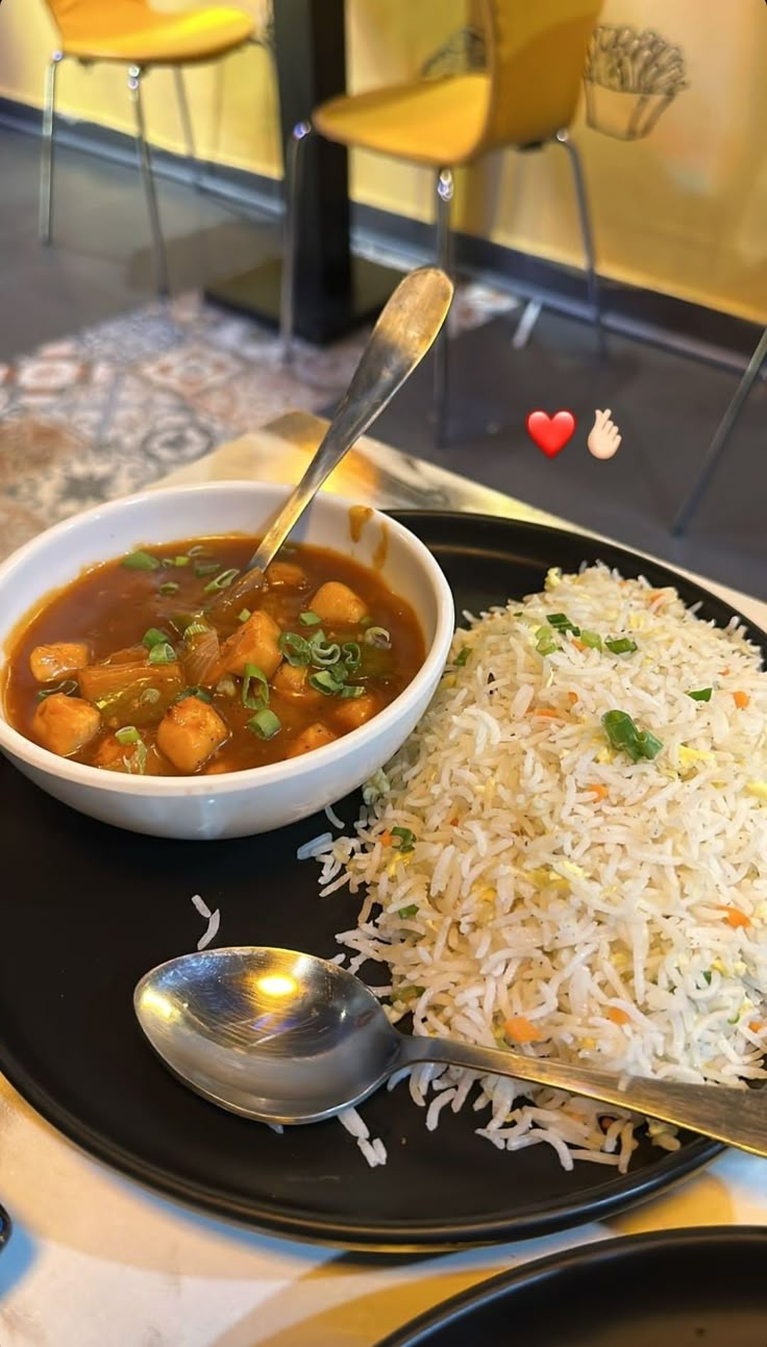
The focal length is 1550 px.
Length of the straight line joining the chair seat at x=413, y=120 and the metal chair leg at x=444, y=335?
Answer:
approximately 1.2 feet
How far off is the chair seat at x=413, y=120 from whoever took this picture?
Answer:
approximately 8.6 feet
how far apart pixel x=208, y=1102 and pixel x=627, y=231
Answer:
approximately 7.4 feet
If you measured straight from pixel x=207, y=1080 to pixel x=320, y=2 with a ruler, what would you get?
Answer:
approximately 6.9 feet
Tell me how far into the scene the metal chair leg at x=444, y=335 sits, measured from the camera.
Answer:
approximately 8.5 feet
